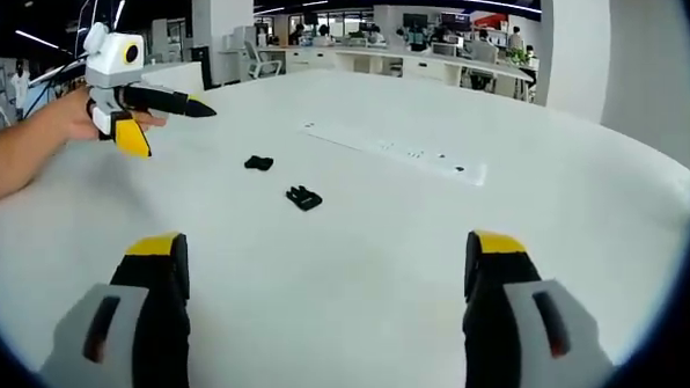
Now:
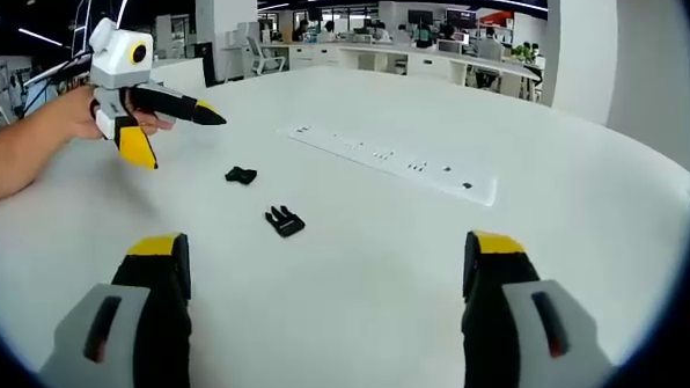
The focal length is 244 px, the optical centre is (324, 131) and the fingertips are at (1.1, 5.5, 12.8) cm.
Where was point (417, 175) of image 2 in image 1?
[415, 161]
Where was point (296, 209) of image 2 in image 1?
[313, 189]
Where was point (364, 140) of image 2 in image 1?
[367, 134]
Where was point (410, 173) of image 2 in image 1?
[409, 159]
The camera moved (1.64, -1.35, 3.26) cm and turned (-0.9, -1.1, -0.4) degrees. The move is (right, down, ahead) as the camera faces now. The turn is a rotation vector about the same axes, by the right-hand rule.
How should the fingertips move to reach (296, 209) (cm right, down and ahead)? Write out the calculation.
In image 1: (313, 189)
Lens distortion: too large to triangulate
Estimated depth ~ 19.2 cm
Right of the camera ~ -2.3 cm
Down from the camera ~ 6.4 cm
From the fingertips = (right, down, depth) - fingertips = (-2.3, 6.4, 19.2) - (1.1, 5.5, 12.8) = (-3.4, 0.9, 6.4) cm
Is that point where the fingertips would close? no
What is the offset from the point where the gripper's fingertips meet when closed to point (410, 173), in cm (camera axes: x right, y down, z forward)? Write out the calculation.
In image 1: (409, 159)
Lens distortion: small
Corrected for the turn = (409, 159) rotated by (0.9, 1.1, 0.4) degrees = (414, 156)
Shift in y = 156 - 173 = -17 px
Pixels from centre = 156 - 131 = 25 px
Depth = (focal length * move down - pixels from centre * move ahead) / shift = (244 * (-1.35) - 25 * 3.26) / (-17) = (-329.4 - 81.5) / (-17) = -410.9 / (-17) = 24.2 cm
Right of the camera ~ 9.0 cm
Down from the camera ~ 4.4 cm
From the fingertips = (right, down, depth) - fingertips = (9.0, 4.4, 24.2) - (1.1, 5.5, 12.8) = (7.9, -1.1, 11.4) cm
Is that point where the fingertips would close? no
